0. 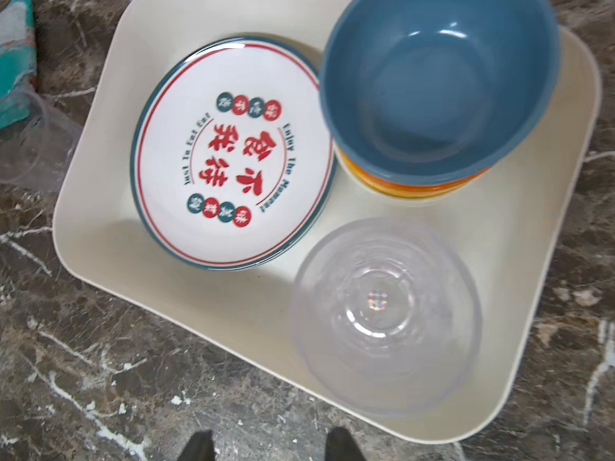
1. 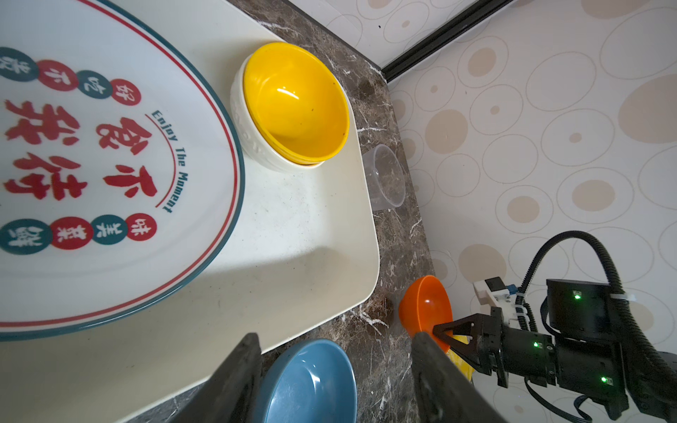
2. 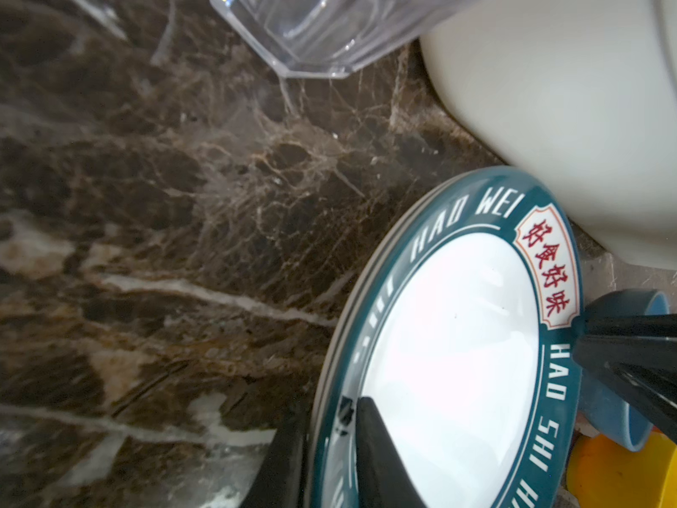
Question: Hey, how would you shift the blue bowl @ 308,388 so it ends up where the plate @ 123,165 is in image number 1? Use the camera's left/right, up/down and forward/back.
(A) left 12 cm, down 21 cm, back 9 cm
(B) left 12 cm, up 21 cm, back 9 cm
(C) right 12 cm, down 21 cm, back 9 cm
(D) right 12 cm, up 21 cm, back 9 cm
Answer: B

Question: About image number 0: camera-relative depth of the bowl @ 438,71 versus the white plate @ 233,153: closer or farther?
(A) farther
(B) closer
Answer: B

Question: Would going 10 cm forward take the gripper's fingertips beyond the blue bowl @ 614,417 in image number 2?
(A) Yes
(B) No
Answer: A

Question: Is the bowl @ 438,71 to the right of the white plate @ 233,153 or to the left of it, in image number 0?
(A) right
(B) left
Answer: A

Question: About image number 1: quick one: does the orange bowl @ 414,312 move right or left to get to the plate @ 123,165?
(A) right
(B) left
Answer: B

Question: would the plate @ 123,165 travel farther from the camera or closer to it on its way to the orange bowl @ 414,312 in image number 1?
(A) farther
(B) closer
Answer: A

